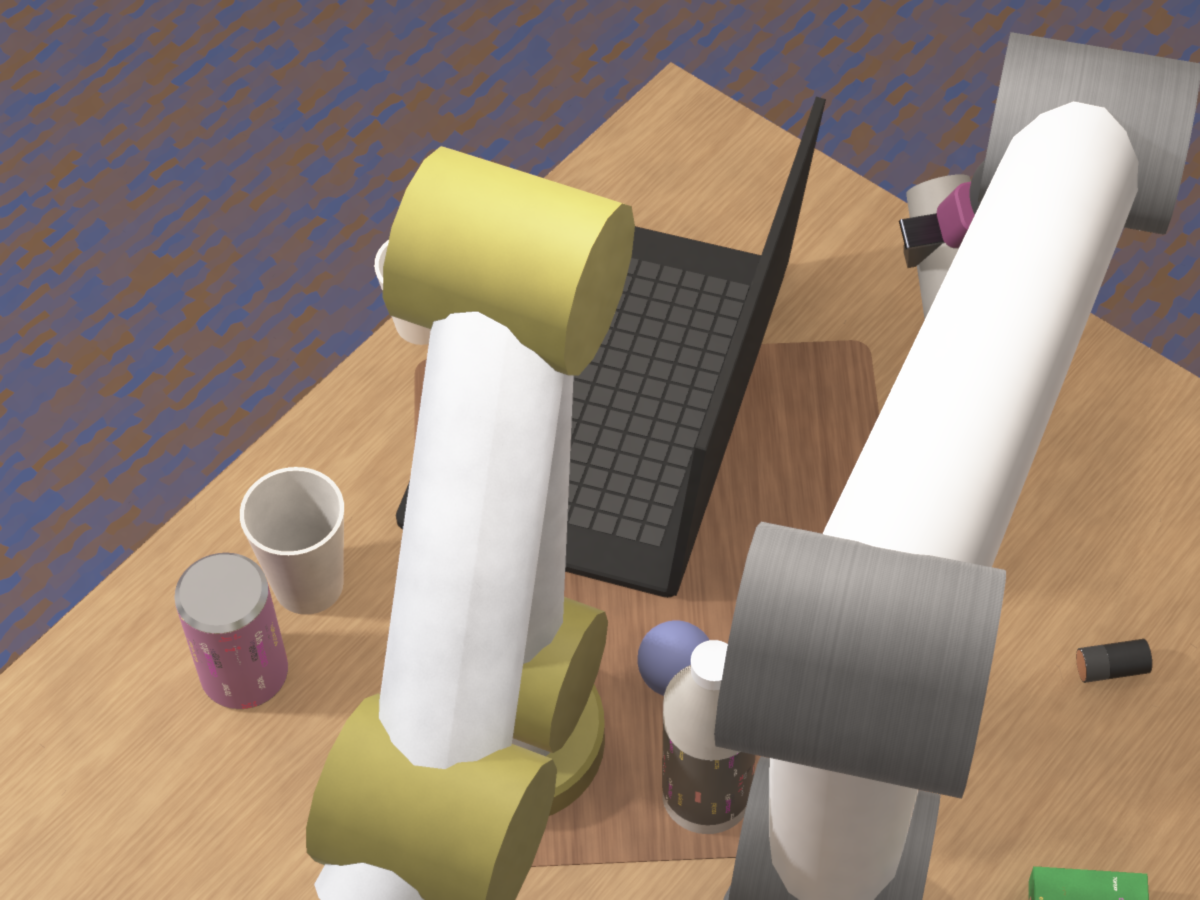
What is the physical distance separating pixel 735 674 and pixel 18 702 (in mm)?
848

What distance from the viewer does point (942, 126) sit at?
9.963ft

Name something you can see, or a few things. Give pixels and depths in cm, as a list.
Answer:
- bottle [691, 754]: 158.3 cm
- can [232, 630]: 164.5 cm

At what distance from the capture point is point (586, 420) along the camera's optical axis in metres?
1.866

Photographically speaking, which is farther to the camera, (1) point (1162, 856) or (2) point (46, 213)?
(2) point (46, 213)

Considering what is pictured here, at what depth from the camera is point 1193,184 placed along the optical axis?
9.766 ft

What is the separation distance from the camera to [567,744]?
1.683m

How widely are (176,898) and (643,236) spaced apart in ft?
2.209

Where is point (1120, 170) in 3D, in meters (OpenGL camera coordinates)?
(0.308, 0.165, -1.392)

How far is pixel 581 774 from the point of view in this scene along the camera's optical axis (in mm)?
1673

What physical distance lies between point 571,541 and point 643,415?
130mm

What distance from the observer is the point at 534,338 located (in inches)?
50.77

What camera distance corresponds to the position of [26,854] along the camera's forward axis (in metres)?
1.681

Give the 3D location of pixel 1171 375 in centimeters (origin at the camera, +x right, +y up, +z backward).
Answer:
(46.1, 6.0, -190.1)

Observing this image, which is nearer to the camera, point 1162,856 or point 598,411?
point 1162,856

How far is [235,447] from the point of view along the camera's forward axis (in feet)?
9.096

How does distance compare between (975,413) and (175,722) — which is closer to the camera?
(975,413)

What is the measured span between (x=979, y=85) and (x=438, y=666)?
6.425 feet
